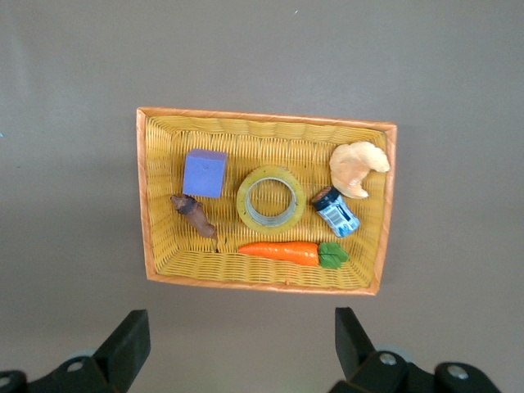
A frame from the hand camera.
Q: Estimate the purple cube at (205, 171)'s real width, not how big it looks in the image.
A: 6.2cm
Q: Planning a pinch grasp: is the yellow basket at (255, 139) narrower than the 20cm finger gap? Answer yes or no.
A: No
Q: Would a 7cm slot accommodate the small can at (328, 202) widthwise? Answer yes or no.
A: Yes
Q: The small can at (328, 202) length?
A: 8.5cm
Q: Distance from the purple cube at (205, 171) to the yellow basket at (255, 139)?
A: 10.4cm
